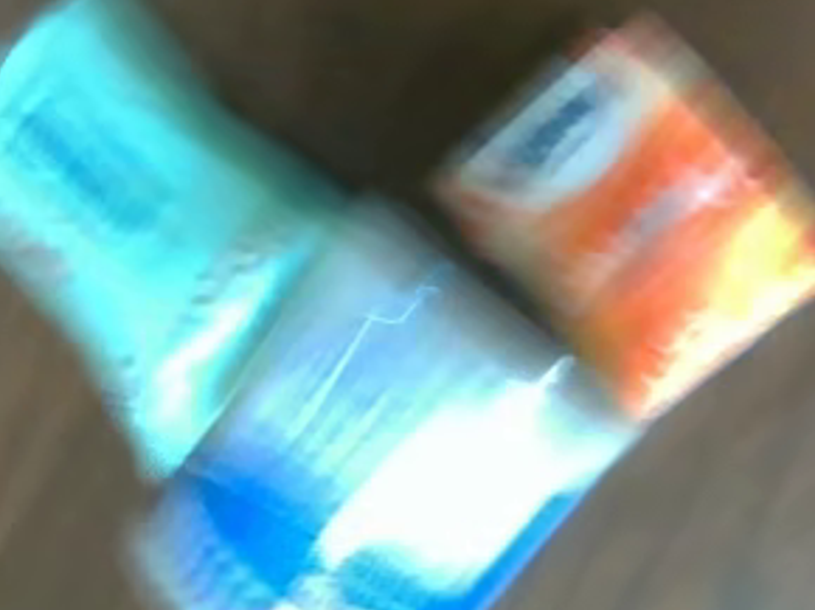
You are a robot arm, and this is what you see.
Would you say the orange packet at (625,192) is wider than 10 centimetres?
no
Depth comparison between the pale green pack at (130,200) and the orange packet at (625,192): which is farther?
the pale green pack
Q: distance between the orange packet at (625,192) and the pale green pack at (130,200) in cm?
13.1 centimetres
